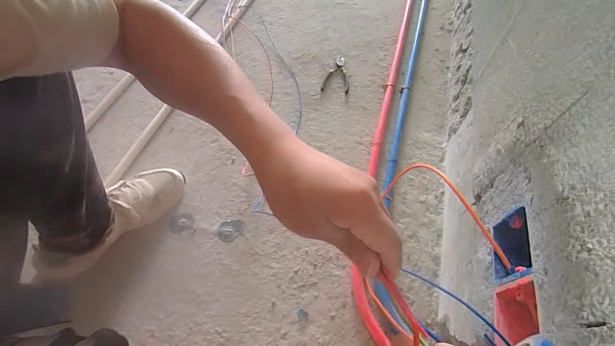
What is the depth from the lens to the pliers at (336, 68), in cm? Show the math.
Edges: (344, 57), (344, 94)
Actual size parallel to the image plane ≈ 10.9 cm
Size in the image = 94 − 57 = 37 px
Focal length ≈ 290 px
Distance from the camera = focal length × actual size ÷ size in the image = 290 × 10.9 ÷ 37 = 85.4 cm
